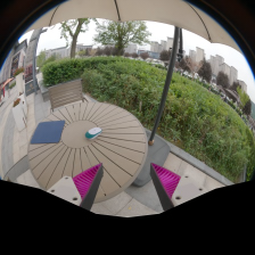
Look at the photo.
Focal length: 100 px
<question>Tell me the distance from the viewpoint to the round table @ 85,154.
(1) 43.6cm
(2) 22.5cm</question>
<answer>(1) 43.6cm</answer>
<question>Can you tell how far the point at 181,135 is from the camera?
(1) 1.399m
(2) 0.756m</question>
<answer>(1) 1.399m</answer>
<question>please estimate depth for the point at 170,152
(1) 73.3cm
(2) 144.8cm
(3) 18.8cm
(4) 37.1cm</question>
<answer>(2) 144.8cm</answer>
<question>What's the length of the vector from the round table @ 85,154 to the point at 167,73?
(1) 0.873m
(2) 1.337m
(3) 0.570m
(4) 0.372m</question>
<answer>(1) 0.873m</answer>
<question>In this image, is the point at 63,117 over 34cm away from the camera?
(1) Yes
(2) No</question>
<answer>(1) Yes</answer>
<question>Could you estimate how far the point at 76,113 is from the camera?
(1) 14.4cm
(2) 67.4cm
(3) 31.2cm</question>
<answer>(2) 67.4cm</answer>
